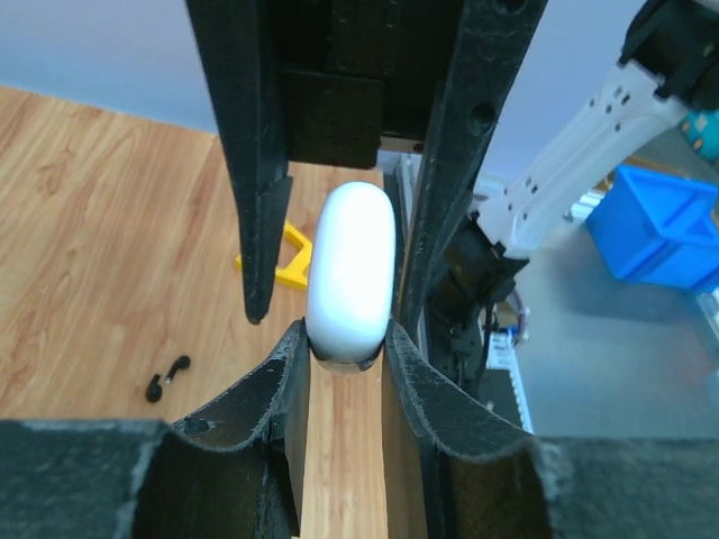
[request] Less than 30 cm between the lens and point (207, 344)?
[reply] no
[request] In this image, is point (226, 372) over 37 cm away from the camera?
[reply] yes
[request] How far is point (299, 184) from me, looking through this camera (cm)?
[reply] ~69.8 cm
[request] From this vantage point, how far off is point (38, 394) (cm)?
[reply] ~42.6 cm
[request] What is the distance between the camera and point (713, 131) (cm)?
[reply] ~321.3 cm
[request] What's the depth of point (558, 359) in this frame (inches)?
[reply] ~24.8 in
